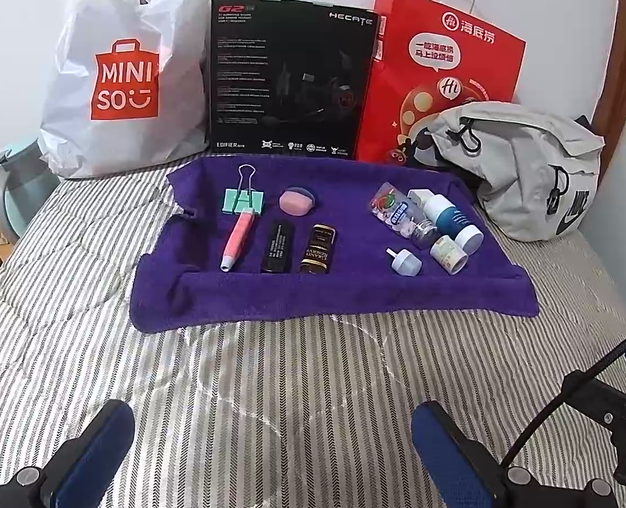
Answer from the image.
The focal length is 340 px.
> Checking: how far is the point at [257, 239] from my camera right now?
Approx. 0.334 metres
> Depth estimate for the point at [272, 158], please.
Approx. 0.404 metres
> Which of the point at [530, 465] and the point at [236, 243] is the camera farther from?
The point at [236, 243]
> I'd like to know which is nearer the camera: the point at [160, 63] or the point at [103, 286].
The point at [103, 286]
